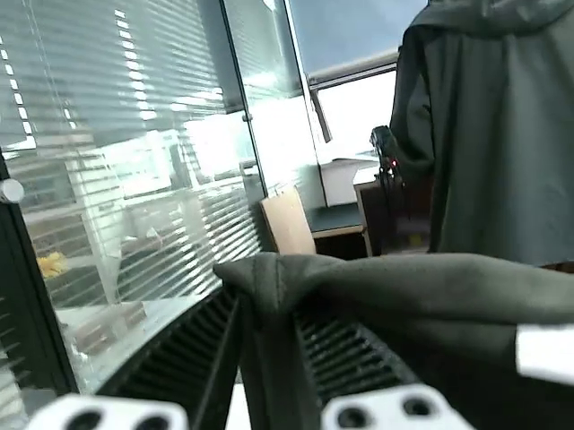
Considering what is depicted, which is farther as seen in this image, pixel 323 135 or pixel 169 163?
pixel 323 135

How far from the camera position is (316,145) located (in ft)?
10.647

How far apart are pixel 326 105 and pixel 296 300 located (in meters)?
3.180

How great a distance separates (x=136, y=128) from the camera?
1.301 m

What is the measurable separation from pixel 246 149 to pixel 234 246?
549 millimetres

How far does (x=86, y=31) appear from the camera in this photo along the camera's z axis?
1.167 metres

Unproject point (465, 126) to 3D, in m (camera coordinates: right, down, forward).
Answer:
(0.375, -0.184, 0.854)

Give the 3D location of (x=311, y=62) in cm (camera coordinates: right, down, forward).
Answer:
(18.4, -115.9, 308.9)

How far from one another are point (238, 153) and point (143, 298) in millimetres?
954

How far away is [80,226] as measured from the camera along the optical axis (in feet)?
3.365

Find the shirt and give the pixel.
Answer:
[431, 288]

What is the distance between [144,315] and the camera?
1.172 meters

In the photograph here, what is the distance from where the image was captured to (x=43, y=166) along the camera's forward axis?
95.4 centimetres

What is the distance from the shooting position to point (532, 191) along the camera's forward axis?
799mm

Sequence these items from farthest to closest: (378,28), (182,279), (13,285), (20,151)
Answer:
(378,28) > (182,279) > (20,151) > (13,285)

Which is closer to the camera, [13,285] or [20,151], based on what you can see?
[13,285]

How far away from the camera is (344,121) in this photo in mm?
3127

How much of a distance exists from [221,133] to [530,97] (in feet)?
4.296
